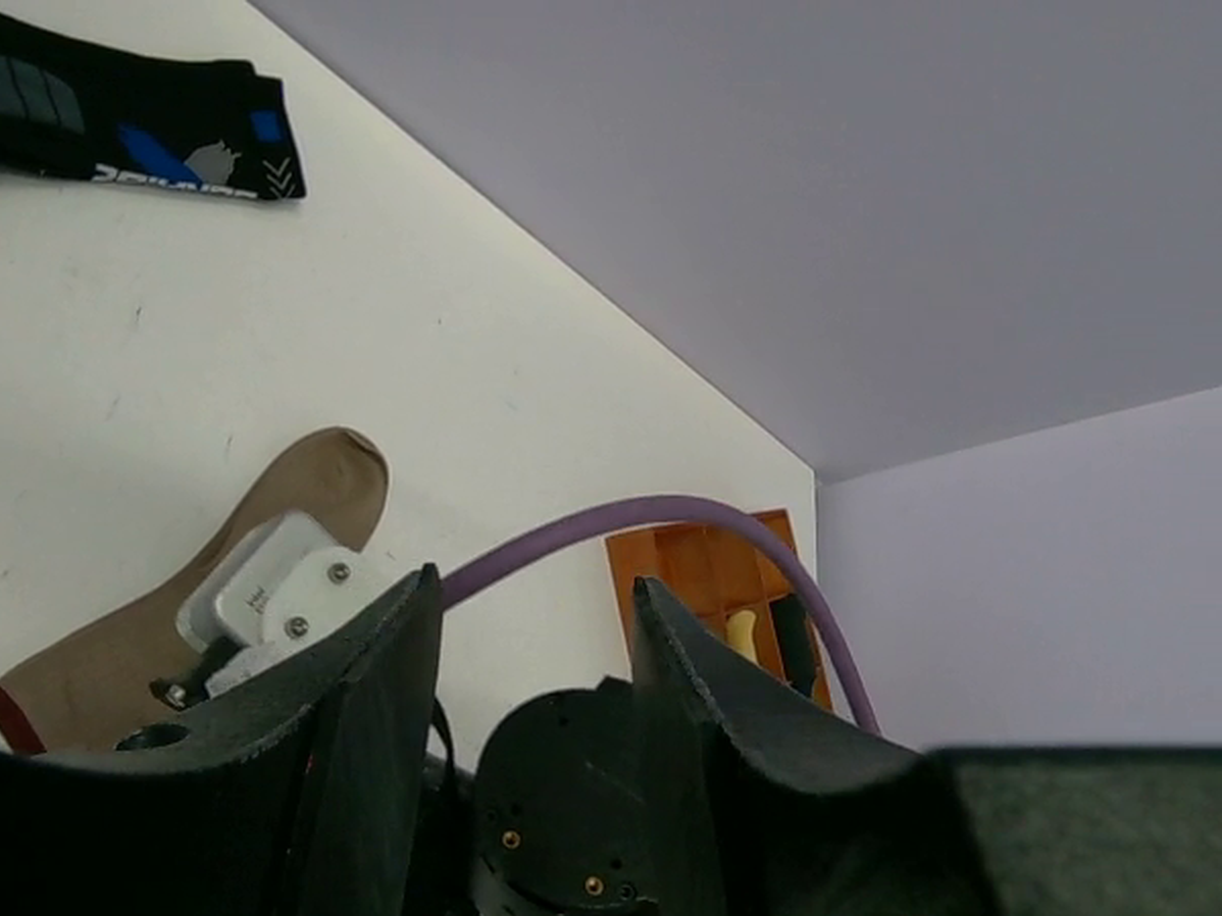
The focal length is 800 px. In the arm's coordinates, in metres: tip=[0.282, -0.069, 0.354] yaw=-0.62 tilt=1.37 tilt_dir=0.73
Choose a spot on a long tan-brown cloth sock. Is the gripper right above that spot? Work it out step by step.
Long tan-brown cloth sock: pixel (76, 694)
Where the gripper would land: (9, 715)
Error right in the picture ≈ 0.025 m
Error up in the picture ≈ 0.012 m
Picture right, in the arm's axes = (cos(yaw), sin(yaw)) = (cos(-0.62), sin(-0.62)) = (0.814, -0.581)
Picture up, in the arm's axes = (-sin(yaw), cos(yaw)) = (0.581, 0.814)
Move = error right × picture right + error up × picture up = 0.025 × (0.814, -0.581) + 0.012 × (0.581, 0.814) = (0.027, -0.005) m
New position = tip + move = (0.282, -0.069) + (0.027, -0.005) = (0.309, -0.074) m
Distance to move = √(0.027² + (-0.005)²) = 0.027 m
Lined up (within 0.02 m)? 0.027 ≥ 0.02, so no
